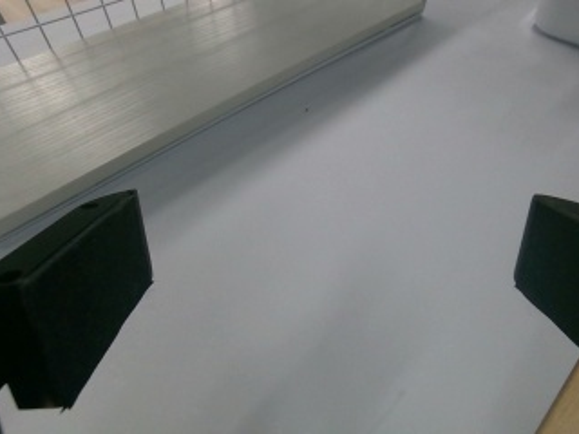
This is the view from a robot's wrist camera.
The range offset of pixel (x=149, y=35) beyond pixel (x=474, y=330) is 5.9 inches.
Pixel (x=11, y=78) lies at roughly 11.2 inches from the camera.
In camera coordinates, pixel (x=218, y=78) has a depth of 11.1 inches.
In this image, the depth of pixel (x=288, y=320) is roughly 7.1 inches.
